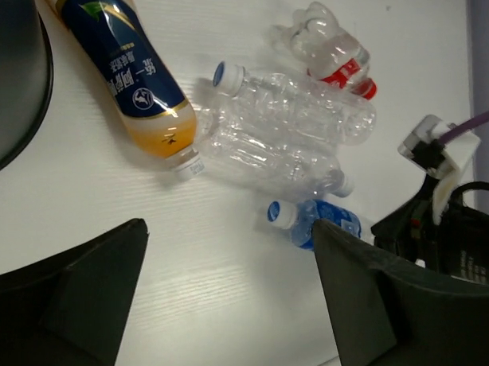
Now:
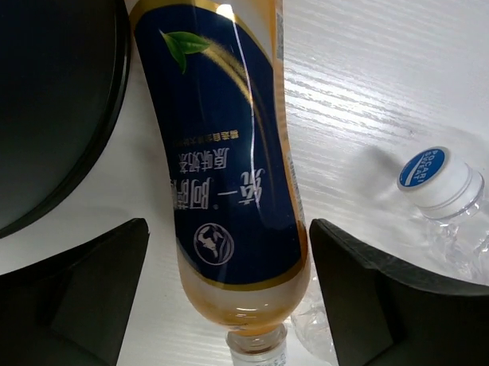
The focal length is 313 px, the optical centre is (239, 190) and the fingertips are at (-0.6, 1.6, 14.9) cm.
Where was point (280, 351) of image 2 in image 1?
[199, 158]
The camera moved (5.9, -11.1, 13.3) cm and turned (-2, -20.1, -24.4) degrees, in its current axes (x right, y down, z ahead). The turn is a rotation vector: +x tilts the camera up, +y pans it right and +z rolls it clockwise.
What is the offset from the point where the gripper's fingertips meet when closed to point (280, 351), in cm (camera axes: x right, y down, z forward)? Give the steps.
Same point in image 1: (199, 158)
Lens distortion: small
Corrected for the turn = (199, 158) rotated by (2, 20.1, 24.4) degrees = (327, 156)
Shift in y = 156 - 351 = -195 px
Pixels from centre = 156 - 190 = -34 px
Depth = (focal length * move down - pixels from centre * move ahead) / shift = (313 * (-11.1) - (-34) * 13.3) / (-195) = (-3474.3 - (-452.2)) / (-195) = -3022.1 / (-195) = 15.5 cm
Right of the camera = (x - centre x) * depth / focal length = (280 - 239) * 15.5 / 313 = 2.0 cm
Down from the camera = (y - centre y) * depth / focal length = (351 - 190) * 15.5 / 313 = 8.0 cm
From the fingertips = (right, down, depth) - fingertips = (2.0, 8.0, 15.5) - (-0.6, 1.6, 14.9) = (2.6, 6.4, 0.6) cm
Would closing now pinch that exact spot? no
